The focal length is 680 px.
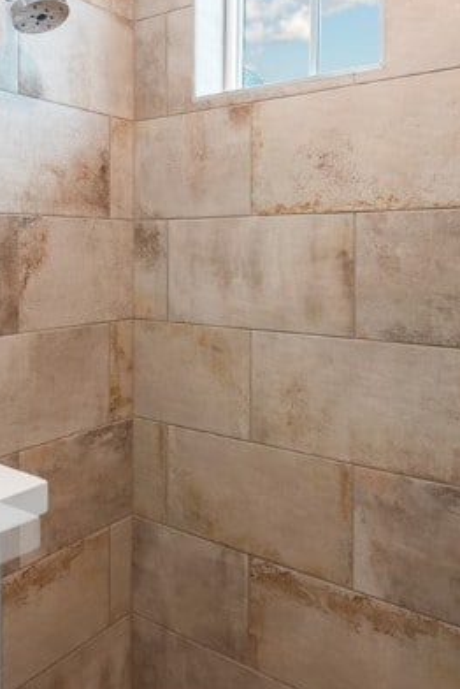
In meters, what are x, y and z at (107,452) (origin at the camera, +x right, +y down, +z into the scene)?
(-0.34, 0.30, 1.96)

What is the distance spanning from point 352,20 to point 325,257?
0.64m

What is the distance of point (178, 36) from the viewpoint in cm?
183

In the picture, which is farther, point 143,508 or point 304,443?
point 143,508

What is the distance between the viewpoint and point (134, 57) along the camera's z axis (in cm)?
194

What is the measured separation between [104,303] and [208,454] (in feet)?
1.67

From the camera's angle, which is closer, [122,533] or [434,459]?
[434,459]

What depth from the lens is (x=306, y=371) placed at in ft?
5.38

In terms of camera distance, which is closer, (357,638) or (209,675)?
(357,638)

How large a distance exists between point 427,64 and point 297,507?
1.07 m

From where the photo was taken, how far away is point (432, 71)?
139 centimetres

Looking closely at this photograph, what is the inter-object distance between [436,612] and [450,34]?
48.4 inches

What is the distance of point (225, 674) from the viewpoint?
6.08 ft

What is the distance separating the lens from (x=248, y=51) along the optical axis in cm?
189

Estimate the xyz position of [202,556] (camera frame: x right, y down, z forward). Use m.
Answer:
(-0.07, 0.57, 1.89)

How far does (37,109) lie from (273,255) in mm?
694

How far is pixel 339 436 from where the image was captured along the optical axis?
1.60 metres

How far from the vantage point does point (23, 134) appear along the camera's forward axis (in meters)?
1.67

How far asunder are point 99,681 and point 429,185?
5.27 ft

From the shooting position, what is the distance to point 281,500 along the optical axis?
171 centimetres

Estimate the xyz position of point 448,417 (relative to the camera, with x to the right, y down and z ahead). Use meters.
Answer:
(0.47, 0.15, 1.43)
